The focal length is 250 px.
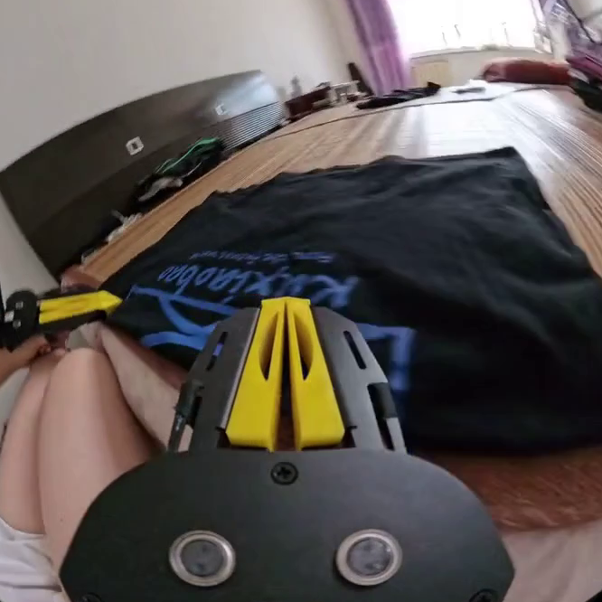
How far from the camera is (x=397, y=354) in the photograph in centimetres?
18.6

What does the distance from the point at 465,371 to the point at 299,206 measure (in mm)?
385

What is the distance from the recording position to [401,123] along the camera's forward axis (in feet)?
2.362

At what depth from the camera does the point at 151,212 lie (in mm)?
1008

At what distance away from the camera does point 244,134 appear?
2050 millimetres

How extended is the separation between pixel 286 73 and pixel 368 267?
11.721 feet

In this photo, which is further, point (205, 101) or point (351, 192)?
point (205, 101)

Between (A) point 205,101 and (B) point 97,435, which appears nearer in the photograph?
(B) point 97,435

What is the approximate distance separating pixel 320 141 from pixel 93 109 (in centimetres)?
165.8

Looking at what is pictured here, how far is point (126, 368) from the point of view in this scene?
0.308m

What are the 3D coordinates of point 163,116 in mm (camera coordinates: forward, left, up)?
(1419, 1046, 1375)

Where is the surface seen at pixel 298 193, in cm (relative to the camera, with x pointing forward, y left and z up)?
(49.6, 0.3, 22.1)

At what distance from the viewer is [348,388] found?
7.5 cm

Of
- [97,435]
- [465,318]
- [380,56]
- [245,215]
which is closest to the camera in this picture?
[465,318]

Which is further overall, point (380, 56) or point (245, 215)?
point (380, 56)

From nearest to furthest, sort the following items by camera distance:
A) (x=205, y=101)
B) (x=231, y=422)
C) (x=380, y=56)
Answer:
(x=231, y=422), (x=205, y=101), (x=380, y=56)

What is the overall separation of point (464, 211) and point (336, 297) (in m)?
0.203

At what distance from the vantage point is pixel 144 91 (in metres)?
1.286

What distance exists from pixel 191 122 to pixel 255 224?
191.2 cm

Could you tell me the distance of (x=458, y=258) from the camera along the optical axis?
22.6cm

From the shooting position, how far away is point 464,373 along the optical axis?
15.4 centimetres

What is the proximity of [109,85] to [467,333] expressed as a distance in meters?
2.333

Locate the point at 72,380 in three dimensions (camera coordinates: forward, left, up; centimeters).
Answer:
(28.8, 34.9, -13.6)
